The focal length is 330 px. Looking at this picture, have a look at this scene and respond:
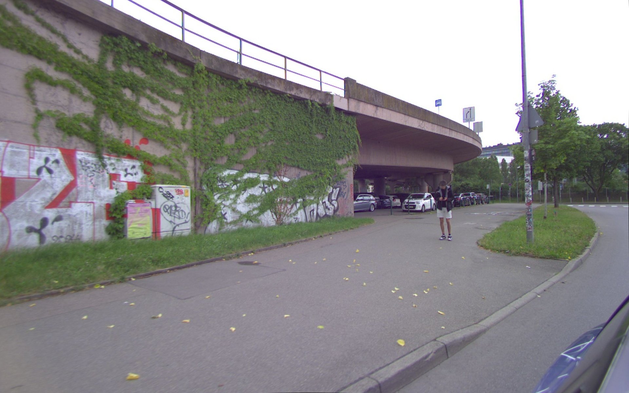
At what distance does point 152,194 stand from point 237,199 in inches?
128

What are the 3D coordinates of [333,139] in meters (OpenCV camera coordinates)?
(1.11, -2.53, 15.98)

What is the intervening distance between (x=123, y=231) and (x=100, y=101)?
10.0ft

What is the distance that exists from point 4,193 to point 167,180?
361cm

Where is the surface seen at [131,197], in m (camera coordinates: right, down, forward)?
(-4.50, 0.11, 8.20)

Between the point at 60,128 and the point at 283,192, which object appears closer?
the point at 60,128

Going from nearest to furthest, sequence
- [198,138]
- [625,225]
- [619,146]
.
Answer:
[198,138]
[625,225]
[619,146]

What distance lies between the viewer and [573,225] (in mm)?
12322

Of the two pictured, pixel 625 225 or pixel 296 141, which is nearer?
pixel 296 141

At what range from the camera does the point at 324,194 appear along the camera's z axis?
15599mm

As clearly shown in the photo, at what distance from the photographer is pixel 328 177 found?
52.0ft

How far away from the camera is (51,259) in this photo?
5.87m

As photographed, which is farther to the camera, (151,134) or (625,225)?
(625,225)

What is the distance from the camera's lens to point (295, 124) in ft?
46.1

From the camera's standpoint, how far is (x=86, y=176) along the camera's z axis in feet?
24.7

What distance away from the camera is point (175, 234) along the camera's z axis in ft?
29.8

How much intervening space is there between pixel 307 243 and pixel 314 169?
651 centimetres

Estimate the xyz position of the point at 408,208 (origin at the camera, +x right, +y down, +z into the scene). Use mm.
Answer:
(7447, 1127, 24807)

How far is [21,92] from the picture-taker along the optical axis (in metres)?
6.43

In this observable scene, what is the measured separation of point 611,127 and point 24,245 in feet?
240

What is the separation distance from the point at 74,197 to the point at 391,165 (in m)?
26.7

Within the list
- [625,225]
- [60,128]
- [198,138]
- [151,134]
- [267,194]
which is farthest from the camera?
[625,225]

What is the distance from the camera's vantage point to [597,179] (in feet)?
183
